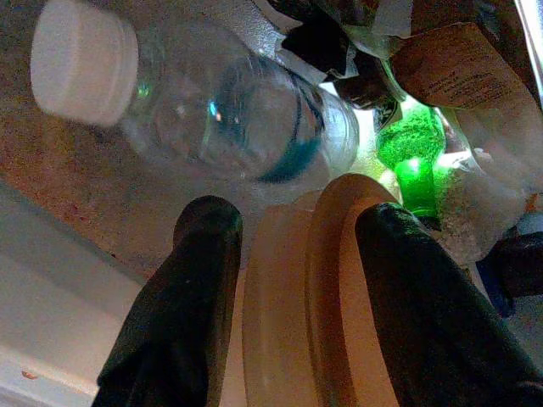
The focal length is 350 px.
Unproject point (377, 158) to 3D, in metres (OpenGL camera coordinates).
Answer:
(0.103, 0.044, -0.344)

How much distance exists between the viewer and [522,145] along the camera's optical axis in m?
0.276

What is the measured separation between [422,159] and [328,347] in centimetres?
28.2

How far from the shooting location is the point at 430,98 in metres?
0.257

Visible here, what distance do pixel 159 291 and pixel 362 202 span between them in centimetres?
8.1

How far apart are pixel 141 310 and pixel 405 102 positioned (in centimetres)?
31.1

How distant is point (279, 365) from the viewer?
0.275 ft

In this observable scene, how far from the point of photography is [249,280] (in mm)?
97

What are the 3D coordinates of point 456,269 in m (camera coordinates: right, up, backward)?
(0.036, -0.013, -0.068)

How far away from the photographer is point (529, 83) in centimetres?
23.4

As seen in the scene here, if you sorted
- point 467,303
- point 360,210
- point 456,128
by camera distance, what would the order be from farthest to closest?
point 456,128 > point 360,210 > point 467,303

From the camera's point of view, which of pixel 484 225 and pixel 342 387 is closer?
pixel 342 387

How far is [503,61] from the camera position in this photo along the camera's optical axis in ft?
0.723

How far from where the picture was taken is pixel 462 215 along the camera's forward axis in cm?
31.6

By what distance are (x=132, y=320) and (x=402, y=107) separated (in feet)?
1.027

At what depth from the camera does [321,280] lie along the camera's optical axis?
0.091 metres

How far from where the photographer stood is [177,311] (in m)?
0.059

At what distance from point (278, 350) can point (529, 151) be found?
0.291m

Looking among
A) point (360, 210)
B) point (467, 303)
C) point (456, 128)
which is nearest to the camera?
point (467, 303)

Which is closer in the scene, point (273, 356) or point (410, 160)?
point (273, 356)

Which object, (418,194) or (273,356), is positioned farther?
(418,194)

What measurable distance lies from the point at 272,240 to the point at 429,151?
0.267 metres

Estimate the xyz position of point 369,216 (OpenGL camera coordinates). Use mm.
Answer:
(28, -4, -102)
